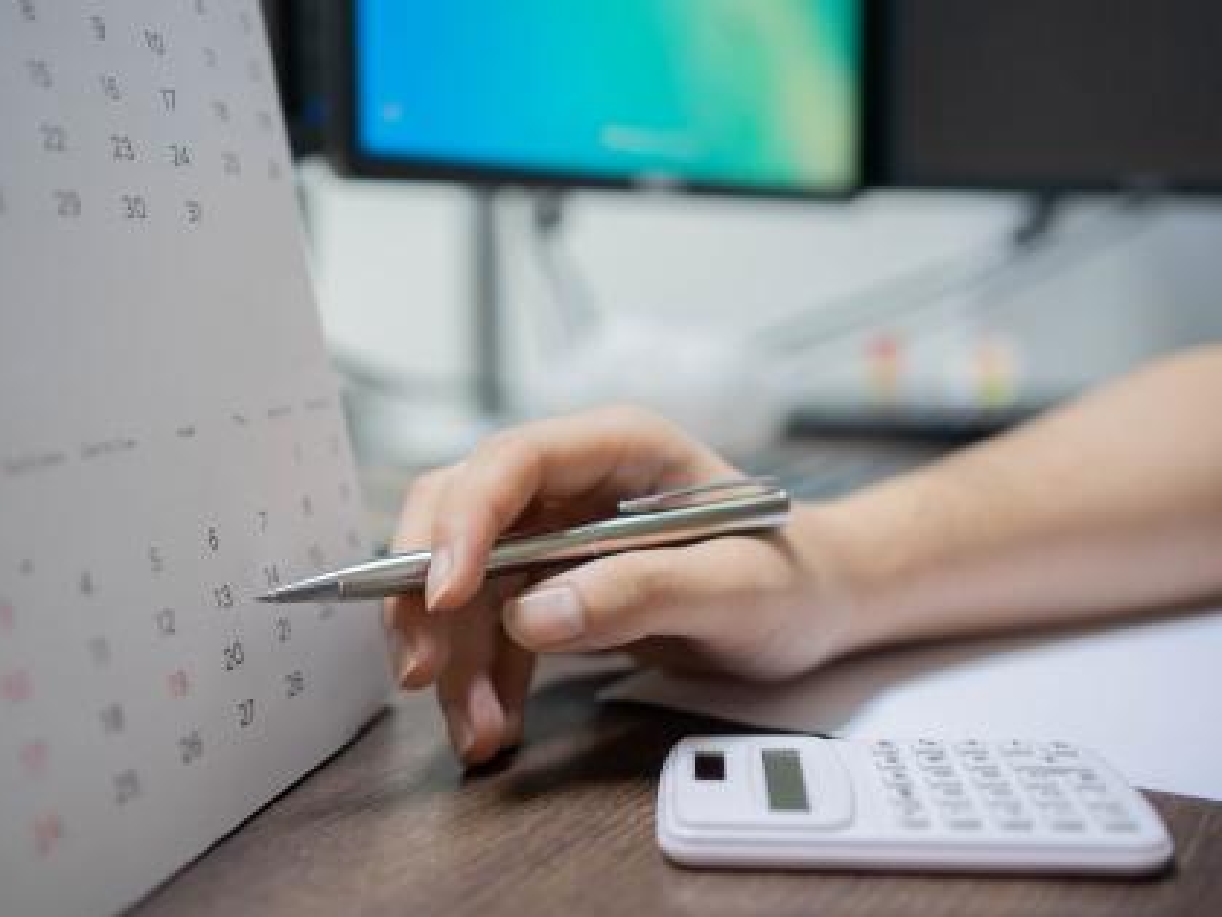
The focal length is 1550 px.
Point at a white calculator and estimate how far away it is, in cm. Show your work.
Location: (900, 804)
Opposite edges: (661, 799), (1162, 822)
Span in pixels = √((1162 - 661)² + (822 - 799)²) = 502 px
True span ≈ 10.8 cm
Distance from the camera = focal length · true span / span in pixels = 1550 · 10.8 / 502 = 33.3 cm
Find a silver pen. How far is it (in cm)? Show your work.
Location: (574, 542)
Opposite edges: (266, 601), (789, 502)
Span in pixels = √((789 - 266)² + (601 - 502)²) = 532 px
True span ≈ 13.4 cm
Distance from the camera = focal length · true span / span in pixels = 1550 · 13.4 / 532 = 39.0 cm
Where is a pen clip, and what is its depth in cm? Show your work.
Location: (699, 496)
Opposite edges: (618, 507), (778, 484)
Span in pixels = √((778 - 618)² + (507 - 484)²) = 162 px
True span ≈ 4.3 cm
Distance from the camera = focal length · true span / span in pixels = 1550 · 4.3 / 162 = 41.1 cm
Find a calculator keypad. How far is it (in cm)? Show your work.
Location: (999, 787)
Opposite edges: (877, 772), (1127, 804)
Span in pixels = √((1127 - 877)² + (804 - 772)²) = 252 px
True span ≈ 5.5 cm
Distance from the camera = focal length · true span / span in pixels = 1550 · 5.5 / 252 = 33.8 cm
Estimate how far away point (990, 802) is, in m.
0.334
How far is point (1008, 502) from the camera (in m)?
0.471
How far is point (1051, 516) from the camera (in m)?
0.469
